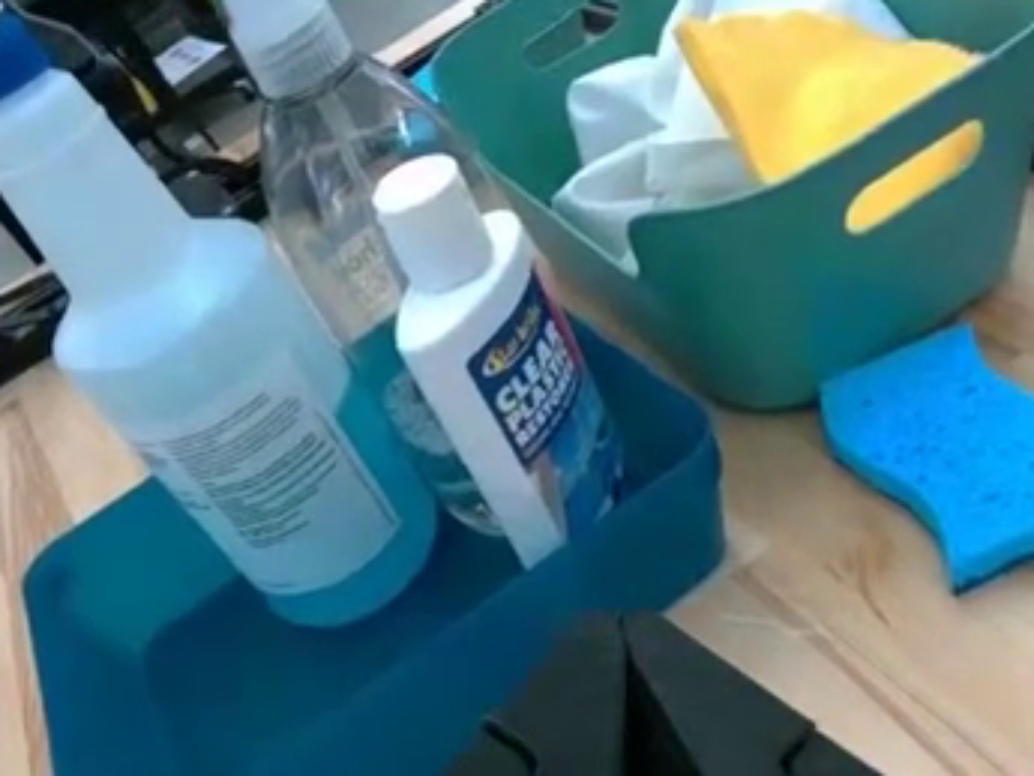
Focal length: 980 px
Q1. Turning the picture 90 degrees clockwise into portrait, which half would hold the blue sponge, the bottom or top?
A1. bottom

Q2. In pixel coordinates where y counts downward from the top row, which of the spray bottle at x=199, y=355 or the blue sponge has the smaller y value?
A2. the spray bottle

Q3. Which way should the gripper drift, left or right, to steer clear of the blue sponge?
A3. left

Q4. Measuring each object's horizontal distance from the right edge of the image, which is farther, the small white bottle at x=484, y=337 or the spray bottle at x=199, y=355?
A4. the spray bottle

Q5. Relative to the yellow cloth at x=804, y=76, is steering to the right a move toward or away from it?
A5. toward

